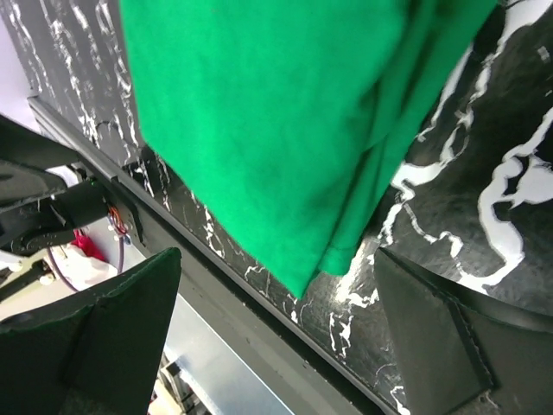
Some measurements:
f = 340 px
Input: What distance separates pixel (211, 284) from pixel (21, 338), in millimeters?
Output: 340 mm
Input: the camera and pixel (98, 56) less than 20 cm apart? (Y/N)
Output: N
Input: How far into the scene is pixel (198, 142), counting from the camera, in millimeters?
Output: 193 mm
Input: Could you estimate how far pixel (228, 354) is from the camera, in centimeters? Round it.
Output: 46 cm
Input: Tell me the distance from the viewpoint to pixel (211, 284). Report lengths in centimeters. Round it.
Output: 39 cm
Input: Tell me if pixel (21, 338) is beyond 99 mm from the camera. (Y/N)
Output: N
